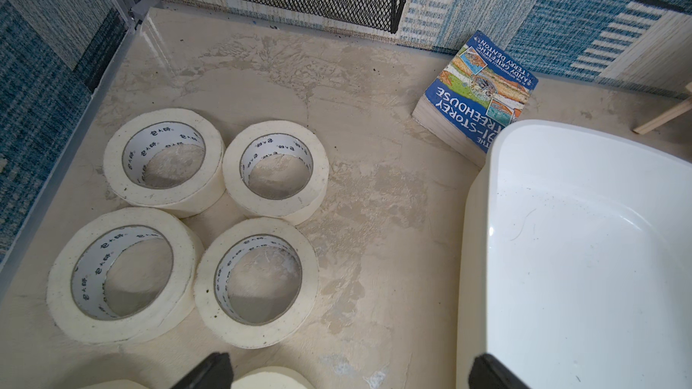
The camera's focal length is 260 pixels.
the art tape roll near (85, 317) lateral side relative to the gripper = left
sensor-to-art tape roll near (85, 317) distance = 21.2 cm
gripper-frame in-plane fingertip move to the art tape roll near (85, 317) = left 22.5 cm; down 7.4 cm
